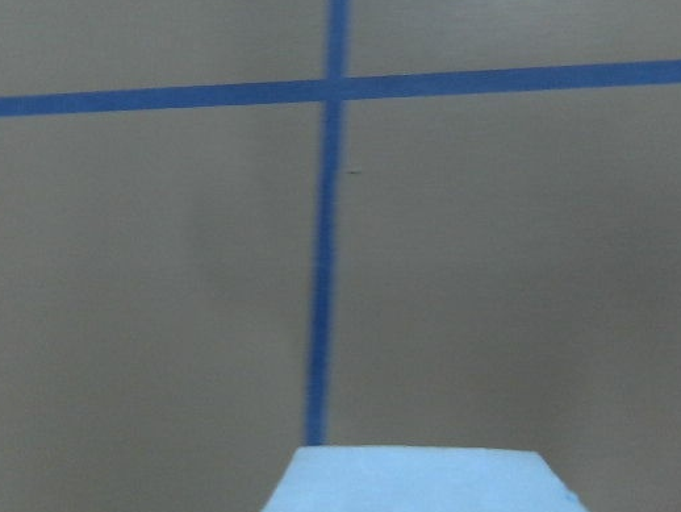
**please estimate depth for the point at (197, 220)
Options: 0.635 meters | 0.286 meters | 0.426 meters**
0.286 meters

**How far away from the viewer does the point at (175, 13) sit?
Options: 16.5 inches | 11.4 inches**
11.4 inches

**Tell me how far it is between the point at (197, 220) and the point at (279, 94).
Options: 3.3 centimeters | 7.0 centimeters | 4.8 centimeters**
7.0 centimeters

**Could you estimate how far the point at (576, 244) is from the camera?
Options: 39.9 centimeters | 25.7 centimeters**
25.7 centimeters

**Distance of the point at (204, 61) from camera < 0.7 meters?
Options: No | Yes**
Yes

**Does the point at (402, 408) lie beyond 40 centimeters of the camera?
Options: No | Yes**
No

